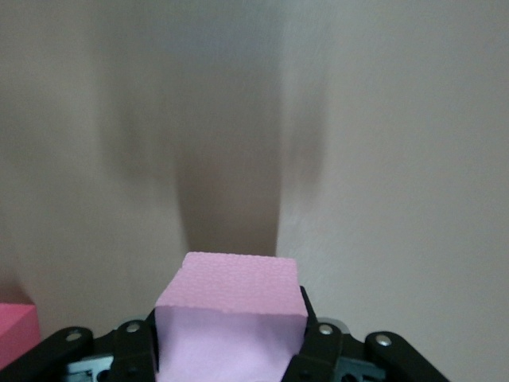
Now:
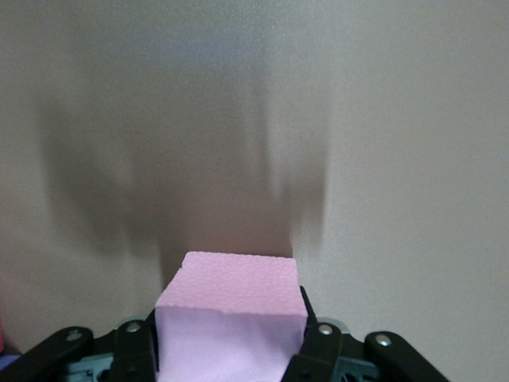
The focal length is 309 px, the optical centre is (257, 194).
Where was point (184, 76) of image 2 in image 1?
[164, 190]
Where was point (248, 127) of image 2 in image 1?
[210, 224]
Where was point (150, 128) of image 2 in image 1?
[141, 224]
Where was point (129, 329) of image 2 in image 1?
on the gripper
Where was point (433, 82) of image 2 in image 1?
[348, 192]
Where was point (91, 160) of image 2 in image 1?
[102, 244]
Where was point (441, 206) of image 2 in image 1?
[361, 280]
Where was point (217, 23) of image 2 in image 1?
[186, 155]
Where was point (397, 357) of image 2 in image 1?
on the gripper
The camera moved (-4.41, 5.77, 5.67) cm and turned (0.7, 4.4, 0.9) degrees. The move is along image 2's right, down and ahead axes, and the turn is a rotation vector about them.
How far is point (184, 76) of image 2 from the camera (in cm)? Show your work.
Same point in image 1: (164, 190)
Lens distortion: small
Corrected for the turn = (164, 190) rotated by (-0.7, -4.4, -0.9) degrees = (137, 195)
Disparity in y = 195 - 76 = 119 px
Pixels from centre = 195 - 194 = 1 px
Depth = (focal length × move down - pixels from centre × move ahead) / disparity = (309 × 5.77 - 1 × 5.67) / 119 = (1782.93 - 5.67) / 119 = 1777.26 / 119 = 14.9 cm
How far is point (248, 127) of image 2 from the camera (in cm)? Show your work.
Same point in image 1: (210, 224)
Lens distortion: small
Corrected for the turn = (210, 224) rotated by (-0.7, -4.4, -0.9) degrees = (186, 229)
Disparity in y = 229 - 127 = 102 px
Pixels from centre = 229 - 194 = 35 px
Depth = (focal length × move down - pixels from centre × move ahead) / disparity = (309 × 5.77 - 35 × 5.67) / 102 = (1782.93 - 198.45) / 102 = 1584.48 / 102 = 15.5 cm
